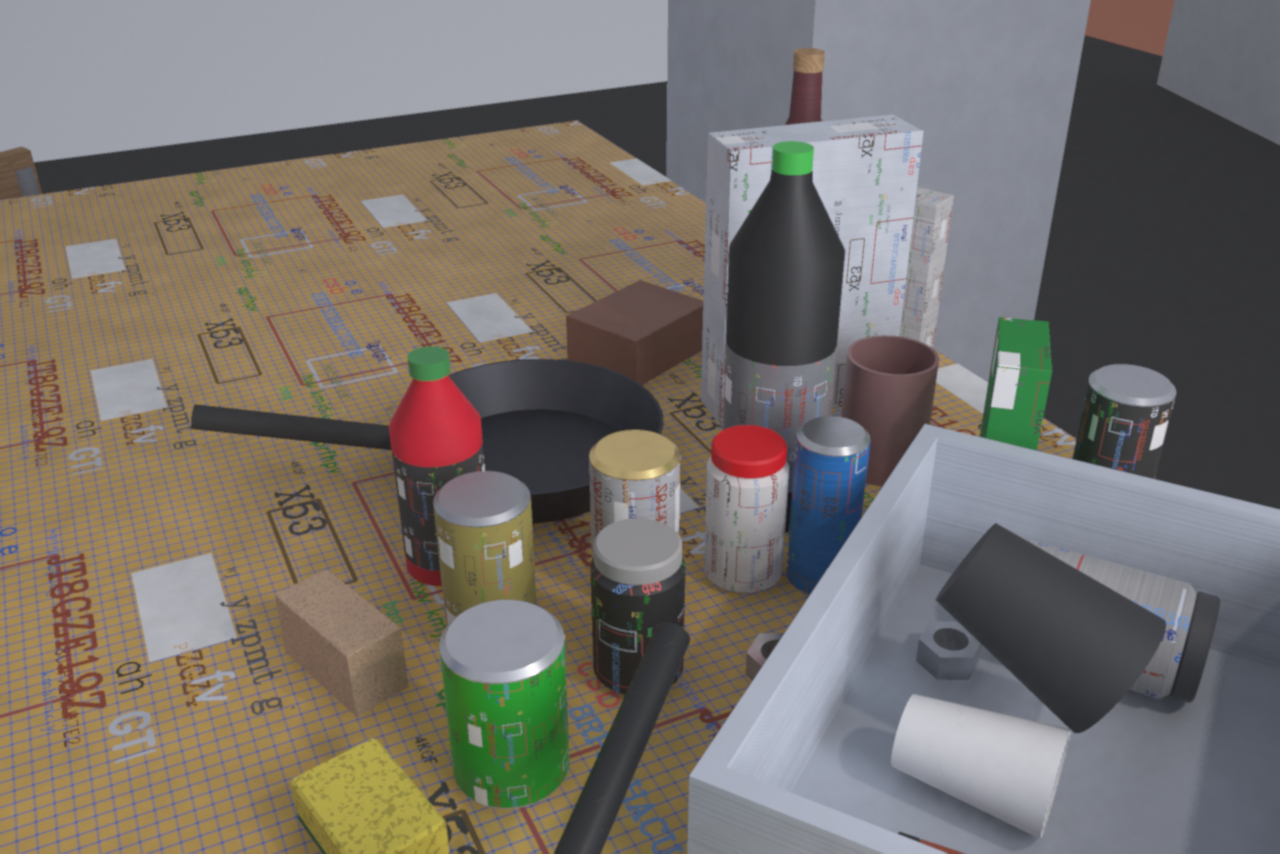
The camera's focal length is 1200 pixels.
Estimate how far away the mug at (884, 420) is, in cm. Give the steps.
Real size ≈ 13.3 cm
Endpoints: (877, 485), (895, 336)
Size in the image = √((895 − 877)² + (485 − 336)²) = 150 px
Distance from the camera = focal length × real size ÷ size in the image = 1200 × 13.3 ÷ 150 = 106.4 cm
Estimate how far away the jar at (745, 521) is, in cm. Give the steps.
Real size ≈ 12.8 cm
Endpoints: (743, 593), (749, 425)
Size in the image = √((749 − 743)² + (593 − 425)²) = 168 px
Distance from the camera = focal length × real size ÷ size in the image = 1200 × 12.8 ÷ 168 = 91.4 cm
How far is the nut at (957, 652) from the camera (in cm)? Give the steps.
Real size ≈ 4.1 cm
Endpoints: (918, 646), (979, 656)
Size in the image = √((979 − 918)² + (656 − 646)²) = 62 px
Distance from the camera = focal length × real size ÷ size in the image = 1200 × 4.1 ÷ 62 = 79.4 cm
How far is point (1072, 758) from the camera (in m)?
0.772
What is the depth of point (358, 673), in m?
0.795
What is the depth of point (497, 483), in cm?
83.5
